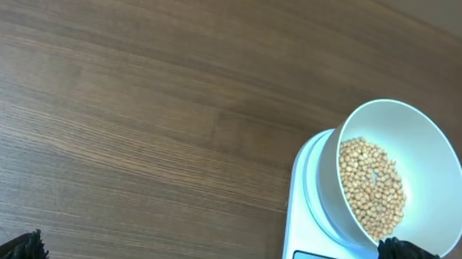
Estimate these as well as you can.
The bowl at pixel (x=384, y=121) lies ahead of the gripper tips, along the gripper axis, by 30 centimeters.
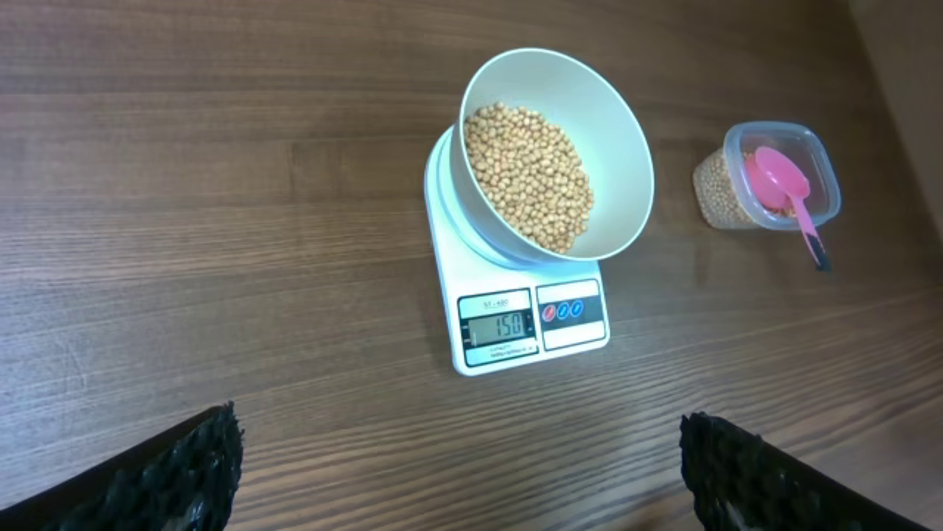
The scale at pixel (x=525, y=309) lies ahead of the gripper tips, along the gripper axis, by 27 centimeters.
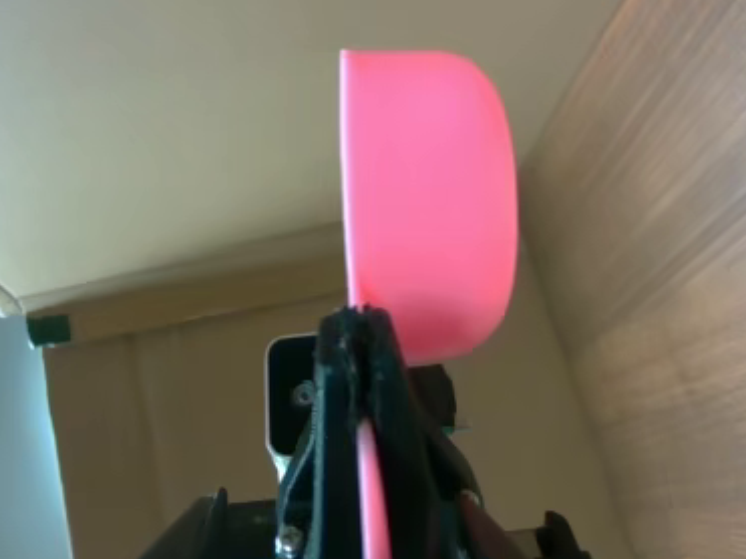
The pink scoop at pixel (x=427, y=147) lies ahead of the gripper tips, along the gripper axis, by 5 centimeters.
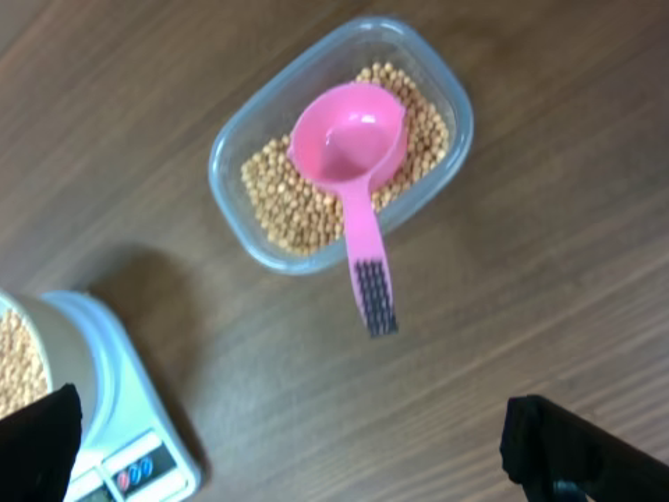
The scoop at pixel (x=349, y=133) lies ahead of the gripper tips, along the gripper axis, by 24 centimeters.
